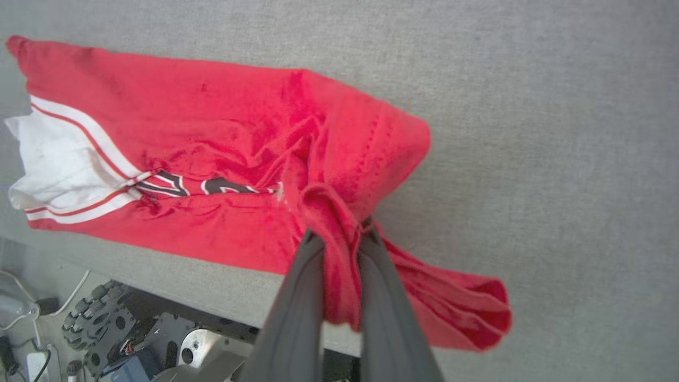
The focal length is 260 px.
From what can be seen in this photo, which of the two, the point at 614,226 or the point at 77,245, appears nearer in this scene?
the point at 614,226

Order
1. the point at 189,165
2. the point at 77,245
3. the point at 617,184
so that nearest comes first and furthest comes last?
1. the point at 617,184
2. the point at 189,165
3. the point at 77,245

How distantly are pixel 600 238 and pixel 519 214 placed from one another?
4.9 cm

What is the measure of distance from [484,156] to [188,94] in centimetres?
22.1

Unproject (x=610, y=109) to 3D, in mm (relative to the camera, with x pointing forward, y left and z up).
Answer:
(150, -166, 49)

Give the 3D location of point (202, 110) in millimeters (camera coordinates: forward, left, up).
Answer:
(199, 105, 61)

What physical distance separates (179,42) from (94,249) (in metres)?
0.219

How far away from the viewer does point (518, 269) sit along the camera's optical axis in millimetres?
162

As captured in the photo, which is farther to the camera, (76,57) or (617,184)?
(76,57)

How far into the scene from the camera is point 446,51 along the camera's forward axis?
0.170 m

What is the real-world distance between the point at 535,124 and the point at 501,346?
14.6 centimetres

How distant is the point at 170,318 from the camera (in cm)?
47.2

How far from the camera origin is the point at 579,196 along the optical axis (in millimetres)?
153

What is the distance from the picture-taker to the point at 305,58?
18.9cm

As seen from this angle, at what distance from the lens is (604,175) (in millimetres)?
150

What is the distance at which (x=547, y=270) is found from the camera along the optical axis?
15.8cm

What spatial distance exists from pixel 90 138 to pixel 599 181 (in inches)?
15.14

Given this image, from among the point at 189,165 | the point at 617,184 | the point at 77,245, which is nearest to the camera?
the point at 617,184

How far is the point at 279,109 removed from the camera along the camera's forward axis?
0.184 m

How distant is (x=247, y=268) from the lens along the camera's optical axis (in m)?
0.208

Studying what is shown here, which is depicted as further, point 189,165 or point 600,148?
point 189,165

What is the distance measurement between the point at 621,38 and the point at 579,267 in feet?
0.481

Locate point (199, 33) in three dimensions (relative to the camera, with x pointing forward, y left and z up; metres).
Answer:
(0.210, 0.114, 0.129)
